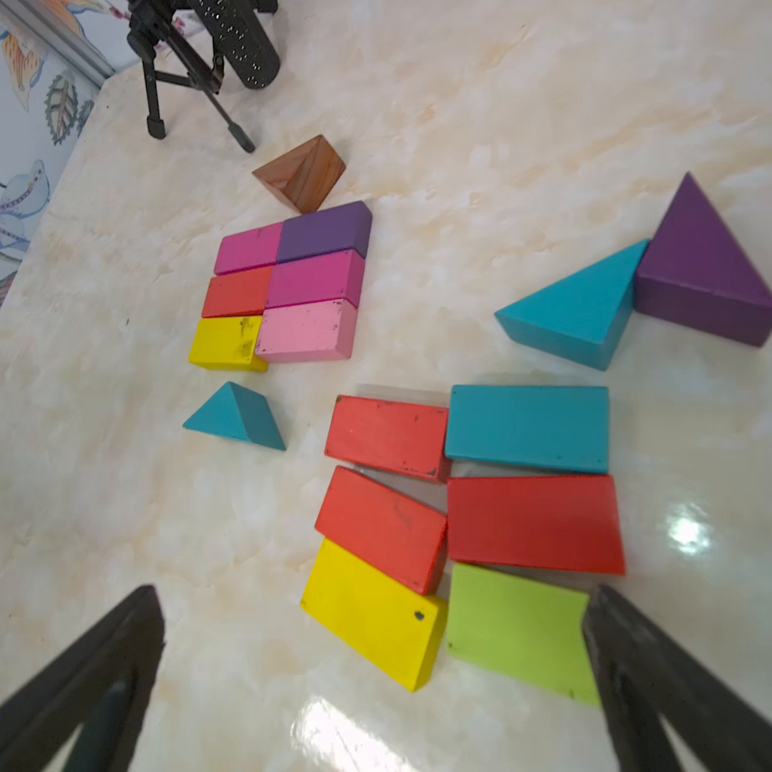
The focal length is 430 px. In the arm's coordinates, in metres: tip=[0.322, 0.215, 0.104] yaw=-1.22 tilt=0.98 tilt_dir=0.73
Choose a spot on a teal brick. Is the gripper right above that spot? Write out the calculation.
Teal brick: at (542, 427)
Going straight down, the gripper lands at: (479, 600)
Error right in the picture ≈ 0.030 m
Error up in the picture ≈ 0.057 m
Picture right, in the arm's axes = (cos(yaw), sin(yaw)) = (cos(-1.22), sin(-1.22)) = (0.344, -0.939)
Picture up, in the arm's axes = (-sin(yaw), cos(yaw)) = (0.939, 0.344)
Move = error right × picture right + error up × picture up = 0.030 × (0.344, -0.939) + 0.057 × (0.939, 0.344) = (0.064, -0.009) m
Goal = tip + move = (0.322, 0.215) + (0.064, -0.009) = (0.386, 0.206) m
Length of the move = √(0.064² + (-0.009)²) = 0.065 m
Lined up (within 0.02 m)? 0.065 ≥ 0.02, so no
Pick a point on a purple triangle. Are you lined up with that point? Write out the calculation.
Purple triangle: at (701, 285)
Going straight down, the gripper lands at: (479, 600)
Error right in the picture ≈ 0.087 m
Error up in the picture ≈ 0.090 m
Picture right, in the arm's axes = (cos(yaw), sin(yaw)) = (cos(-1.22), sin(-1.22)) = (0.344, -0.939)
Picture up, in the arm's axes = (-sin(yaw), cos(yaw)) = (0.939, 0.344)
Move = error right × picture right + error up × picture up = 0.087 × (0.344, -0.939) + 0.090 × (0.939, 0.344) = (0.114, -0.051) m
Goal = tip + move = (0.322, 0.215) + (0.114, -0.051) = (0.436, 0.164) m
Length of the move = √(0.114² + (-0.051)²) = 0.125 m
Lined up (within 0.02 m)? 0.125 ≥ 0.02, so no
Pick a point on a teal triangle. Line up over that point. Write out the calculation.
Teal triangle: at (233, 416)
Going straight down, the gripper lands at: (479, 600)
Error right in the picture ≈ -0.120 m
Error up in the picture ≈ 0.080 m
Picture right, in the arm's axes = (cos(yaw), sin(yaw)) = (cos(-1.22), sin(-1.22)) = (0.344, -0.939)
Picture up, in the arm's axes = (-sin(yaw), cos(yaw)) = (0.939, 0.344)
Move = error right × picture right + error up × picture up = -0.120 × (0.344, -0.939) + 0.080 × (0.939, 0.344) = (0.034, 0.140) m
Goal = tip + move = (0.322, 0.215) + (0.034, 0.140) = (0.356, 0.355) m
Length of the move = √(0.034² + 0.140²) = 0.144 m
Lined up already (within 0.02 m)? 0.144 ≥ 0.02, so no
